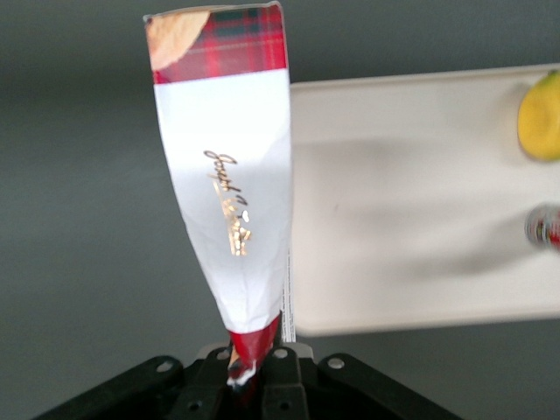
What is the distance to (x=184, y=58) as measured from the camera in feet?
0.293

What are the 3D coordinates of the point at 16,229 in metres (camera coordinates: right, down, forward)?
(-0.286, 0.016, 0.362)

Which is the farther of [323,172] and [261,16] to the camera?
[323,172]

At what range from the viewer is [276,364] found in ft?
0.361

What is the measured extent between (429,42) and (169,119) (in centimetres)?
34.4

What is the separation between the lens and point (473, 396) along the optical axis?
1.288ft

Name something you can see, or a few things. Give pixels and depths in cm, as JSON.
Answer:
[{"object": "box", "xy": [230, 166], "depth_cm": 9.7}]

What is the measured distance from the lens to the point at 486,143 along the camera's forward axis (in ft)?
1.171

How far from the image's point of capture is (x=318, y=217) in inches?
14.32

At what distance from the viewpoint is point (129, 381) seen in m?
0.101

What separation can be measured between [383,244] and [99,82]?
0.342m

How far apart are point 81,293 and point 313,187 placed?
11.01 inches

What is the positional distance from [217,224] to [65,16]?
1.207ft

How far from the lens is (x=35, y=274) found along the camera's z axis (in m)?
0.369

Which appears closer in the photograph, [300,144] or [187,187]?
[187,187]

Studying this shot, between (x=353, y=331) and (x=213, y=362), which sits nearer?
(x=213, y=362)

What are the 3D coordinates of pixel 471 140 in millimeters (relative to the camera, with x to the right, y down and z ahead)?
(199, -78, 356)

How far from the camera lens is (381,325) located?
14.94 inches
